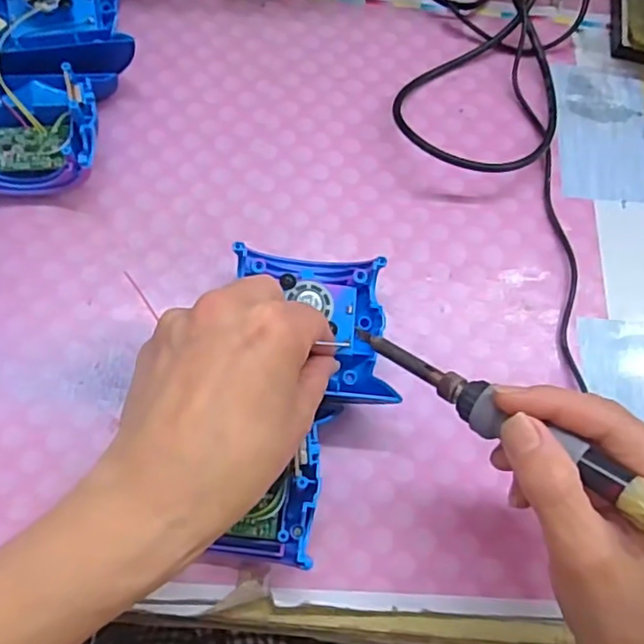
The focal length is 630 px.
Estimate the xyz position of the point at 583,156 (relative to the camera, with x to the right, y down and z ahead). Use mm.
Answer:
(172, -109, 412)

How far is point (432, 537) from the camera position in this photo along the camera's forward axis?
1.063 ft

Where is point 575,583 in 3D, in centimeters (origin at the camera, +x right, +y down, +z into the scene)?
(9.2, 9.5, 23.2)

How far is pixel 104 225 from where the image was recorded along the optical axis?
1.211 ft

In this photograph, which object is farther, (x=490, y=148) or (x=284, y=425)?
(x=490, y=148)

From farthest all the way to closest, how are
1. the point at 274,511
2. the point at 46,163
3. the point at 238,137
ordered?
the point at 238,137 → the point at 46,163 → the point at 274,511

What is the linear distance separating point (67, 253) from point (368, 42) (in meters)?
0.248

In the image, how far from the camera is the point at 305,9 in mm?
438

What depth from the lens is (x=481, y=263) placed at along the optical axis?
14.95 inches

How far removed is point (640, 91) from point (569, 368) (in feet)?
0.708

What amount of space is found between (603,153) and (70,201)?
34.2 cm

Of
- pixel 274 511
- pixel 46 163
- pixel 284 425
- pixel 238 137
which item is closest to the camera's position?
pixel 284 425

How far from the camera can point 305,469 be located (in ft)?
0.984

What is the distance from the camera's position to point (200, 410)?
0.225 m

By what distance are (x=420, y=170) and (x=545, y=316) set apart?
0.120m

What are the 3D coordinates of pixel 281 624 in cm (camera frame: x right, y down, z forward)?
(-2.0, 14.8, 31.2)

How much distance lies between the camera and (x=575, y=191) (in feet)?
1.324

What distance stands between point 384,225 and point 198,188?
0.384 ft

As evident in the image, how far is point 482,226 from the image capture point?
388 millimetres

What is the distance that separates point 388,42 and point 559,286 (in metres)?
0.206

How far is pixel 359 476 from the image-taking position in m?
0.331

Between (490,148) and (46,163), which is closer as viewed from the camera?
(46,163)

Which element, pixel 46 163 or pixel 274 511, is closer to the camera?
pixel 274 511
